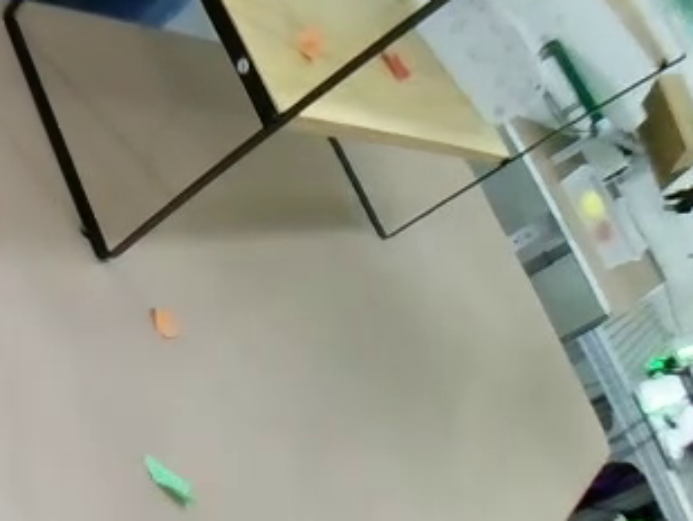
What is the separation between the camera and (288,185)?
746 millimetres

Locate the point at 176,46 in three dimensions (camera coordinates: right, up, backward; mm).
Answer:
(-151, 195, -707)

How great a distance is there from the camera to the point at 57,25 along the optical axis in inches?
22.88

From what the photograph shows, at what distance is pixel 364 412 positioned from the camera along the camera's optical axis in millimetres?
658

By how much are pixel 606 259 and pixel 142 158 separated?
1675 mm

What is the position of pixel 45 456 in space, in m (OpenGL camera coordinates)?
(-0.155, -0.101, -0.392)

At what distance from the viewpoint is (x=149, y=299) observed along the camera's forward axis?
1.696ft

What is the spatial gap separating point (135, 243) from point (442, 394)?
0.373 meters

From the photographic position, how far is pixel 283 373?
594mm

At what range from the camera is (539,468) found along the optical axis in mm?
887

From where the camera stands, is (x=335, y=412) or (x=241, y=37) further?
(x=335, y=412)

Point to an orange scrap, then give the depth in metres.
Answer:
[164,322], 0.518 metres

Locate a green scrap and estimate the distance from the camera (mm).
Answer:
(169, 479), 453 mm

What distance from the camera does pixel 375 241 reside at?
0.829m

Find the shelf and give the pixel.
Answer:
(346, 108)

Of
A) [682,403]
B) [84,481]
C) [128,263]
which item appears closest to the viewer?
[84,481]

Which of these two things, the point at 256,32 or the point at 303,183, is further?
the point at 303,183

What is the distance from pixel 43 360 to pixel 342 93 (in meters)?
0.245

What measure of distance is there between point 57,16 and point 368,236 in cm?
38.0

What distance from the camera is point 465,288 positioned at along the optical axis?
3.143 ft
